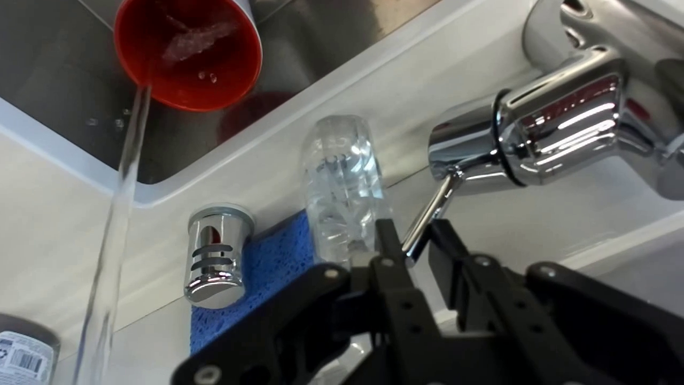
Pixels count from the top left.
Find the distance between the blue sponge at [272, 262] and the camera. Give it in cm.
26 cm
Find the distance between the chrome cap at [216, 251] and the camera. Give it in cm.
24 cm
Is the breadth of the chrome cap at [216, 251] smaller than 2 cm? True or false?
False
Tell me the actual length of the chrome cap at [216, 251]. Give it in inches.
3 in
